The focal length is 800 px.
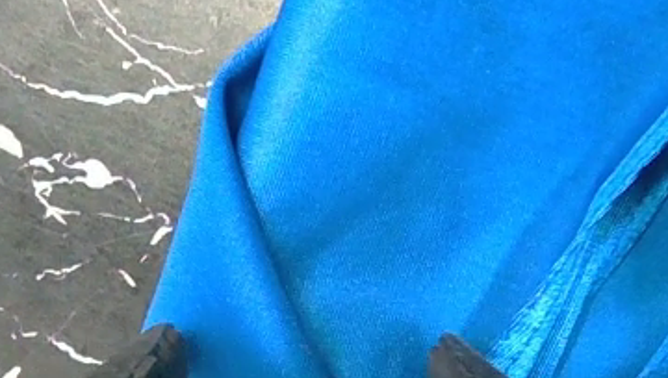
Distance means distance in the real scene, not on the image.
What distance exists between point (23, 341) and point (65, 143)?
1.86 inches

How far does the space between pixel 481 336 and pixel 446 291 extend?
11mm

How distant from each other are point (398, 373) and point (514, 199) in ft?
0.13

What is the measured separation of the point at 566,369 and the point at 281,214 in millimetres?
64

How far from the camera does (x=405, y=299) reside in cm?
15.2

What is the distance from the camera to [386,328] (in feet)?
0.50

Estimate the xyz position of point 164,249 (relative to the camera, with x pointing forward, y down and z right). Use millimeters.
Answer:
(175, 13, -37)

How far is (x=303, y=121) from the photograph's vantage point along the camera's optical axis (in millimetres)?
149

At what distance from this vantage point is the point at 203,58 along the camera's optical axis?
16.9 cm

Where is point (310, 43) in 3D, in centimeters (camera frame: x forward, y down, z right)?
(14.7, -2.6, -0.4)

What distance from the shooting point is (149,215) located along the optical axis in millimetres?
174

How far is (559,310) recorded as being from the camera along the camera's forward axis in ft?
0.50

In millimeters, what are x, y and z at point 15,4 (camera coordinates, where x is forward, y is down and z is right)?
(172, -39, -68)

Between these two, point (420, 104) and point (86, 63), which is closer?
point (420, 104)

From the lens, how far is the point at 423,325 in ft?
0.50

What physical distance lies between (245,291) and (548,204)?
59mm

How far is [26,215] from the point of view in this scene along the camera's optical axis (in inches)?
6.97

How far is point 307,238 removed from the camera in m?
0.15

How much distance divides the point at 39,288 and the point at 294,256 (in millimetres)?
66

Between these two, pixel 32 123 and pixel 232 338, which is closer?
pixel 232 338
